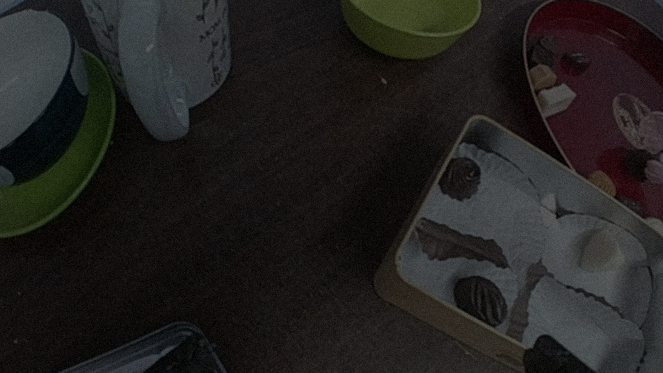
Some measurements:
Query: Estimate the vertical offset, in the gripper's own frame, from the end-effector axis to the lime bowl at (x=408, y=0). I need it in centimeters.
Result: up 7 cm
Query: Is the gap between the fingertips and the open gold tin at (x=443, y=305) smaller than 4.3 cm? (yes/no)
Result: no
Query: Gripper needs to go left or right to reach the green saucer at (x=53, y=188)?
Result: left
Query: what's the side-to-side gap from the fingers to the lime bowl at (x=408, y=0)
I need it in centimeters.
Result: right 3 cm
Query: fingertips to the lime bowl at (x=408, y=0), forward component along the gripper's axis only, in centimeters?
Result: 30 cm
